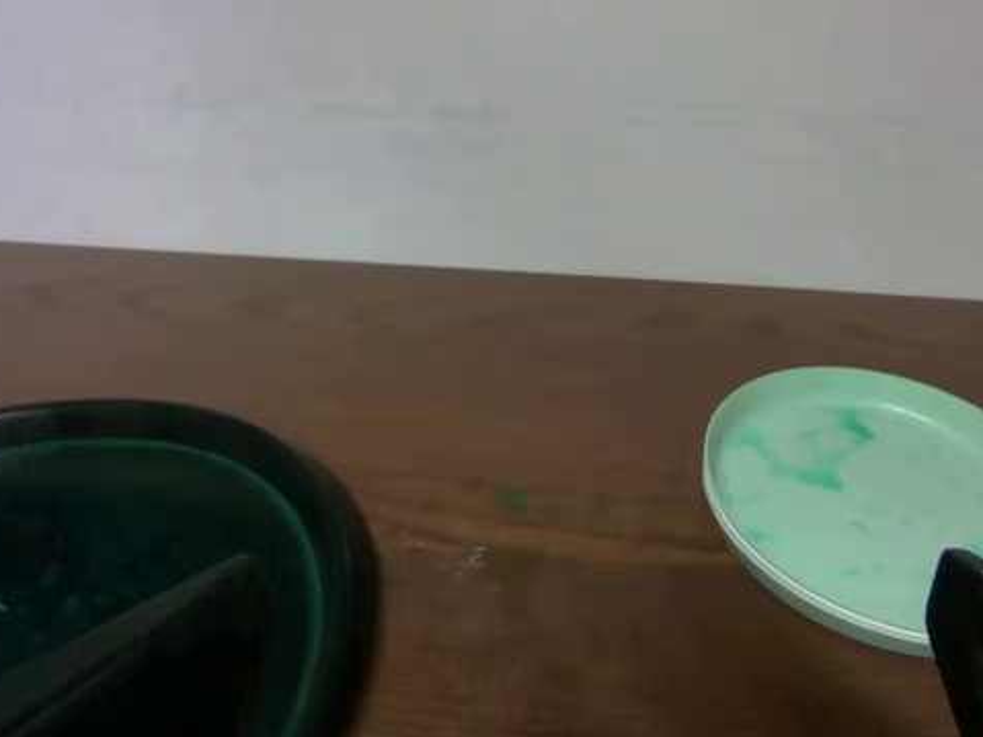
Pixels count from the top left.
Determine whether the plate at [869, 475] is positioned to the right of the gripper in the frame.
yes
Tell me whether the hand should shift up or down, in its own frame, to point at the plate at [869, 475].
down
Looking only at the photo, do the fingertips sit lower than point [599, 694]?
no
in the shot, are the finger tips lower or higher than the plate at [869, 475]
lower
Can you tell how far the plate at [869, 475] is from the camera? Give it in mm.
approx. 364 mm
